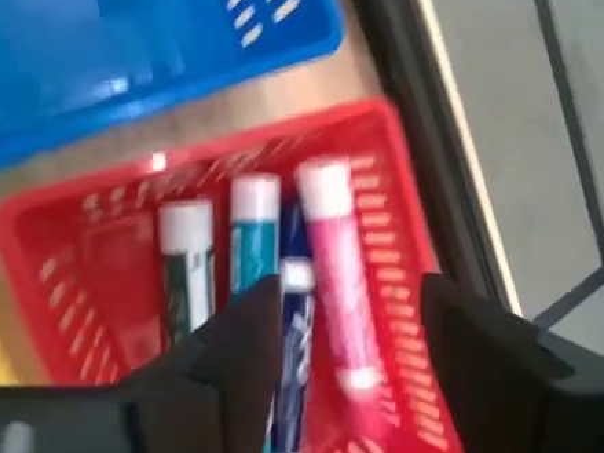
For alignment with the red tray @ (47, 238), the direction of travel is left.
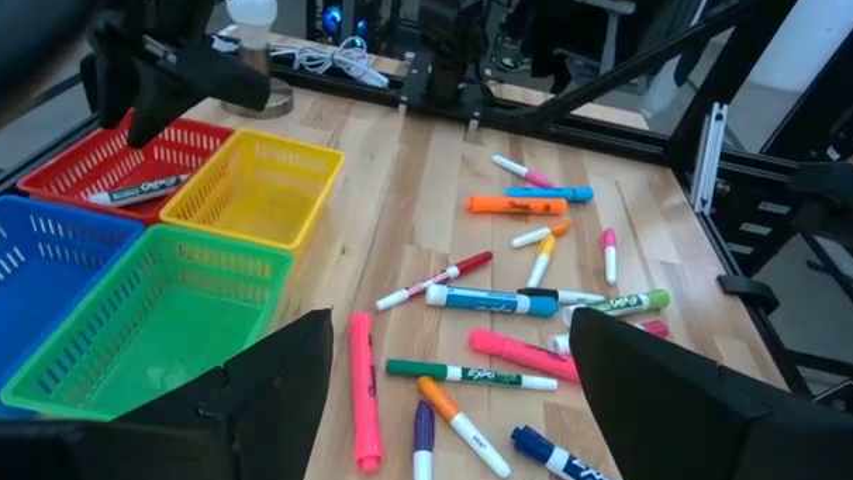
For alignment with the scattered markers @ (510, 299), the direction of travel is right.
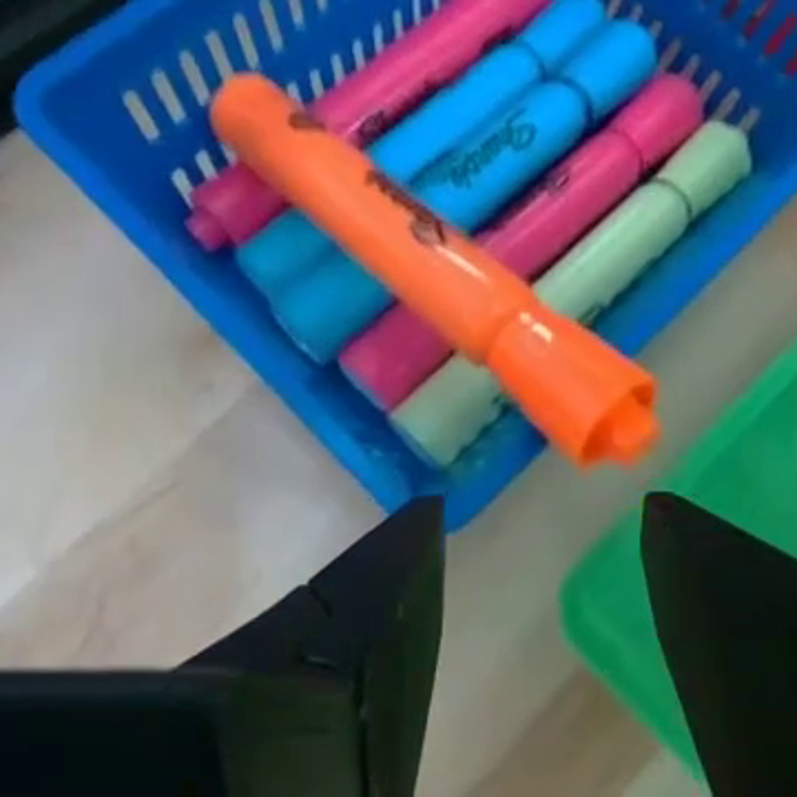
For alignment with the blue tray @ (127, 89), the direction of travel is left.
